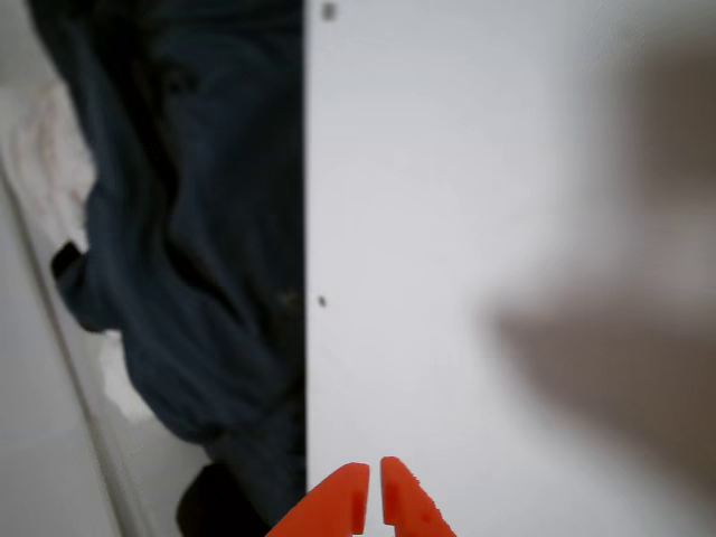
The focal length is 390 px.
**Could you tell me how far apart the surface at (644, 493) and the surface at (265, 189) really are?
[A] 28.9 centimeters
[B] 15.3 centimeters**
[A] 28.9 centimeters

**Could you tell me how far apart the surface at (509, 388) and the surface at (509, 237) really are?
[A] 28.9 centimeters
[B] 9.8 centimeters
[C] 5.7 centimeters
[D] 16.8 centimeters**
[C] 5.7 centimeters

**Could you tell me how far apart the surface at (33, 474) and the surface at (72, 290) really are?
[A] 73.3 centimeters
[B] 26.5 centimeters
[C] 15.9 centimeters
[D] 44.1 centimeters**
[A] 73.3 centimeters

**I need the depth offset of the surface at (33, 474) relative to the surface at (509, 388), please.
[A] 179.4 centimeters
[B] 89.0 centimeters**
[B] 89.0 centimeters

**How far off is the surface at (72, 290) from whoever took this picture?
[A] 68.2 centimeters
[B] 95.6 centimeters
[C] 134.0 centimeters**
[A] 68.2 centimeters

